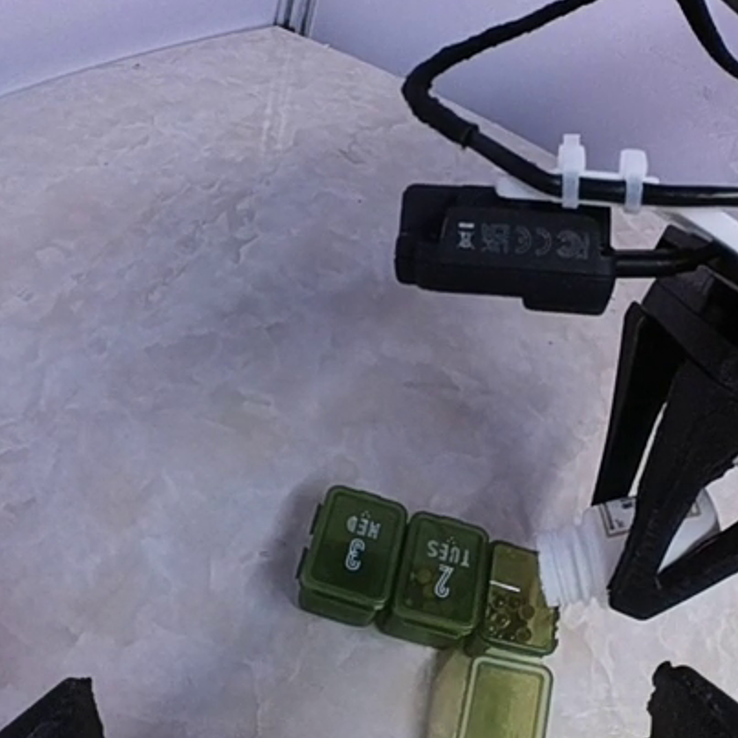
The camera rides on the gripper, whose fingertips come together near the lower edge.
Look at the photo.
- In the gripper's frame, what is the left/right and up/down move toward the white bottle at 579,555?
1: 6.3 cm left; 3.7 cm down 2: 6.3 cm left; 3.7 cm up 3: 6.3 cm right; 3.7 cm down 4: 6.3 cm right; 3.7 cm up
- 3
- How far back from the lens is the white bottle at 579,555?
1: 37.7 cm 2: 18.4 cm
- 2
